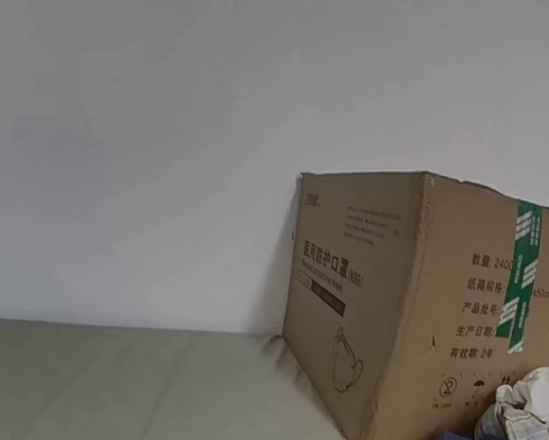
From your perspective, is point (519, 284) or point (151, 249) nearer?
point (519, 284)

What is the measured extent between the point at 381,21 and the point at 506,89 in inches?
22.91

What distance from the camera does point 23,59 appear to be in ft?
3.08

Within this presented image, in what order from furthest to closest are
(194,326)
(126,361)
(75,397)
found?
(194,326), (126,361), (75,397)

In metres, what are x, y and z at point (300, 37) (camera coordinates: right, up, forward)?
(0.099, 0.560, 1.142)

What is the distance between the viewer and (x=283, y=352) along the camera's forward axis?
1.05m

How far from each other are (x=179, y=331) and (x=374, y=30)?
3.738 feet

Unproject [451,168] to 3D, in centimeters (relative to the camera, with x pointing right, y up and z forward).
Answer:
(62.9, 19.7, 131.9)

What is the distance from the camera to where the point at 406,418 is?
63.2 cm

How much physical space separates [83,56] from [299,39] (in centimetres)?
63.6

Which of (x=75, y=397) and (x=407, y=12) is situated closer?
(x=75, y=397)

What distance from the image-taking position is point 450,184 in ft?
1.97

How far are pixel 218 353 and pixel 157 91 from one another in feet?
2.46

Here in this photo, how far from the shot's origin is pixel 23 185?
3.190ft

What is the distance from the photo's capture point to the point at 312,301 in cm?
98.4

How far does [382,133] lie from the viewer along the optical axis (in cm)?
123.8

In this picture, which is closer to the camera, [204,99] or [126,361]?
[126,361]

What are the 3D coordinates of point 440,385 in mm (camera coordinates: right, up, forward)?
(314, -280, 638)

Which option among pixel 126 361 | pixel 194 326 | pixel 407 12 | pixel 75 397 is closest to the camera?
pixel 75 397

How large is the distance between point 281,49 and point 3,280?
1093 millimetres

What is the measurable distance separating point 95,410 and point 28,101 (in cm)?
88.3

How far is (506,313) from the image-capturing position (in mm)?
657

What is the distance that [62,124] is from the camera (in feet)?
3.25
